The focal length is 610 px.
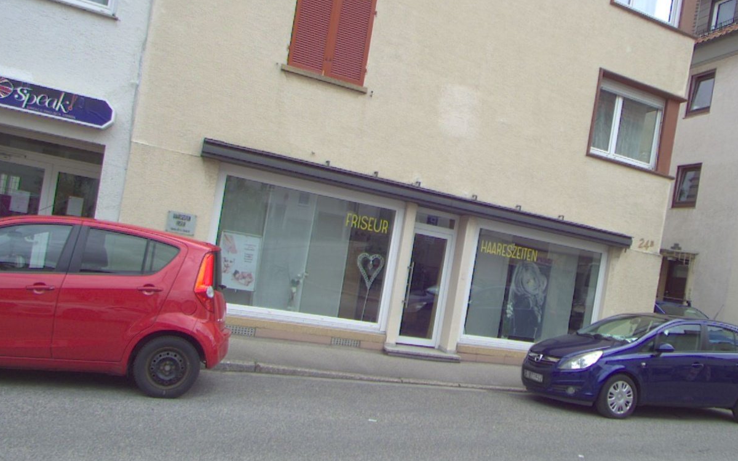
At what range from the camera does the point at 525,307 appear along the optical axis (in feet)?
38.2

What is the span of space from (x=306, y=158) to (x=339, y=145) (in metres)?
0.58

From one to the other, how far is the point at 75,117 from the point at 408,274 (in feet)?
18.2

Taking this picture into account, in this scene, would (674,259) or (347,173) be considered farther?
(674,259)

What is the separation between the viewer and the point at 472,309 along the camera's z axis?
11.3 metres

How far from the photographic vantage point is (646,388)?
7653 millimetres

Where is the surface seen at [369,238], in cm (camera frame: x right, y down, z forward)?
(3, 18, 1297)

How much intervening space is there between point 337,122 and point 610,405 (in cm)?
596

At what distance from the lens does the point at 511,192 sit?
438 inches

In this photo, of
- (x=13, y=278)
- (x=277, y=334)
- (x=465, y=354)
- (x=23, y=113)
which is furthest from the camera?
(x=465, y=354)

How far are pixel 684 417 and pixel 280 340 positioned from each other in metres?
6.37

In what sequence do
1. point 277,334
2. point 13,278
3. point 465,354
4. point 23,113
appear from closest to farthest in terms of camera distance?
point 13,278
point 23,113
point 277,334
point 465,354

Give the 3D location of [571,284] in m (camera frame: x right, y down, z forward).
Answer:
(4.17, 1.07, 12.04)

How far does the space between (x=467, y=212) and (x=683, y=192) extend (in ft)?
47.1

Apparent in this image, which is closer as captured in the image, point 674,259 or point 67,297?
point 67,297

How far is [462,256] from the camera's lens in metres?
10.8

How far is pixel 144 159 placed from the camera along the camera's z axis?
9.39 metres

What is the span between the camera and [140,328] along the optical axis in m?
5.96

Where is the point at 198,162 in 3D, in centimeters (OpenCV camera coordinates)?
(-253, -97, 959)

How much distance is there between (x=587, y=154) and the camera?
11523 millimetres

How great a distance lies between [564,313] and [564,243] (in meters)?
1.47

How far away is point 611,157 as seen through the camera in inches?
469
